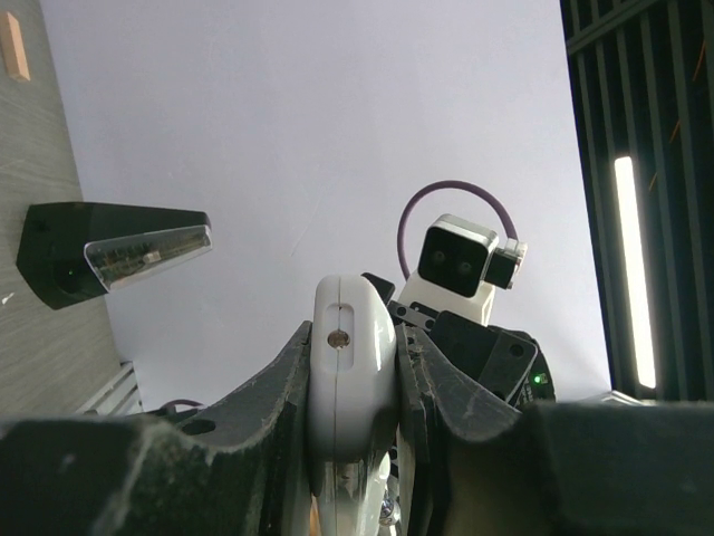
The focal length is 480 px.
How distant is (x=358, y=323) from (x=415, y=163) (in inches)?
32.23

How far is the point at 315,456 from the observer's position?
10.1cm

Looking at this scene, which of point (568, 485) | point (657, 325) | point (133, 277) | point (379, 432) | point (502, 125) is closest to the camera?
point (568, 485)

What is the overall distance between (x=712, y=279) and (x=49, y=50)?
2.531m

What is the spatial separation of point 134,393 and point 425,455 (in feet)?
2.808

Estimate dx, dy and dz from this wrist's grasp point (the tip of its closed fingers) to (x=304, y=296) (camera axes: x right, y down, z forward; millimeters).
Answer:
(-97, 33, 725)

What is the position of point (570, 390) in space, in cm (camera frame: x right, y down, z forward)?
(44.8, 25.6, 99.1)

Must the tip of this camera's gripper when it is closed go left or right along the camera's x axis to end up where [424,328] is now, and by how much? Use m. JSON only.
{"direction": "right", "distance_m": 0.040}

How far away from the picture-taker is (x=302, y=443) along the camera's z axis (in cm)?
9.6

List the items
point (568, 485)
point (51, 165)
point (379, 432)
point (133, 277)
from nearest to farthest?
point (568, 485) < point (379, 432) < point (133, 277) < point (51, 165)

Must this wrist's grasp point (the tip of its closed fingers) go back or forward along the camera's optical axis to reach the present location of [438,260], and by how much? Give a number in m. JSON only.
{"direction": "forward", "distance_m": 0.160}

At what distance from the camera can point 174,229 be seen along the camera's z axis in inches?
23.28

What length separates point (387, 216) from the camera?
89.4 cm

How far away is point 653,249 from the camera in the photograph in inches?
93.36

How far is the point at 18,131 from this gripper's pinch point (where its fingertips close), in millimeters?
629

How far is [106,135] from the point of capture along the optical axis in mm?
798

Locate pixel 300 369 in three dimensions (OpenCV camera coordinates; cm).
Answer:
(-1.2, 2.1, 10.3)

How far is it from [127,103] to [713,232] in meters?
2.390

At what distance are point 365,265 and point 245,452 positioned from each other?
33.44 inches

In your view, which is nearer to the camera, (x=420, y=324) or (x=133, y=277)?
(x=420, y=324)

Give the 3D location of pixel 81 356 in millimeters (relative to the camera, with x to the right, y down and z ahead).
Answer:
(-369, 119, 654)

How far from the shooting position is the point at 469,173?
91.8 centimetres

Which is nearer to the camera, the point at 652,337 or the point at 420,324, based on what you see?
the point at 420,324

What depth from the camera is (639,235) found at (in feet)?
8.041

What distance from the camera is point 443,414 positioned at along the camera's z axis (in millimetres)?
75

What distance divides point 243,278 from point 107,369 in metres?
0.252

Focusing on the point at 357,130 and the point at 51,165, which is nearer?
the point at 51,165
